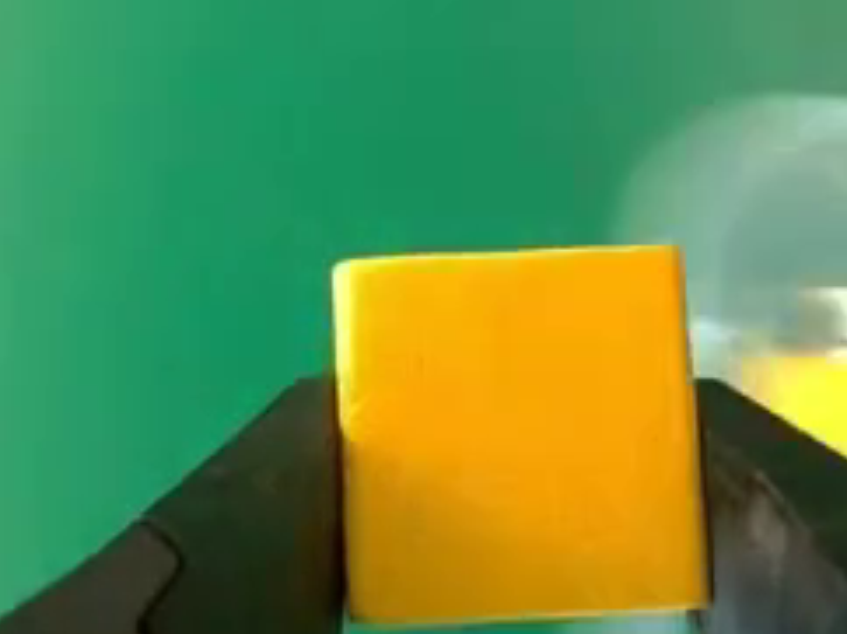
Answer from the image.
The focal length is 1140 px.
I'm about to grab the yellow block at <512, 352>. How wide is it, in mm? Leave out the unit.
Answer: 29
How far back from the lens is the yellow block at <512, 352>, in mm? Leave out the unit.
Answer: 94
